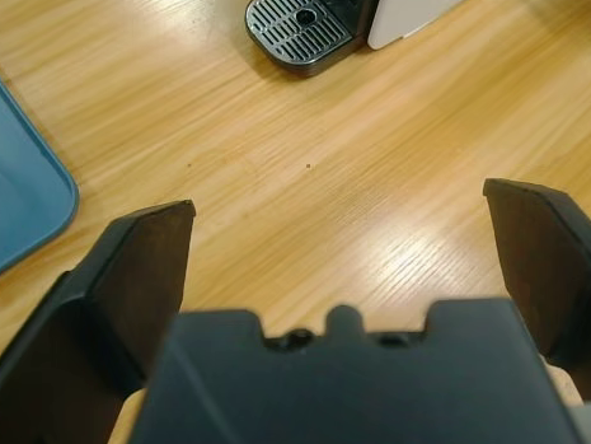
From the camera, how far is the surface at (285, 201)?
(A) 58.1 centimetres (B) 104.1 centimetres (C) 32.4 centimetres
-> C
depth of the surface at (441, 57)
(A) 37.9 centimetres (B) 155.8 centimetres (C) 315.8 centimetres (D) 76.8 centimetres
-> A
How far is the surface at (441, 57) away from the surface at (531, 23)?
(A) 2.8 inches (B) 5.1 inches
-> B
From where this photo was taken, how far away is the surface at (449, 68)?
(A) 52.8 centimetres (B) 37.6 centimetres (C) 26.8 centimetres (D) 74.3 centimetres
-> B
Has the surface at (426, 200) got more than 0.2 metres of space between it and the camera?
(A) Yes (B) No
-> A
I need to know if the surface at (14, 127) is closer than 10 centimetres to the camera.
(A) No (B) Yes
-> A
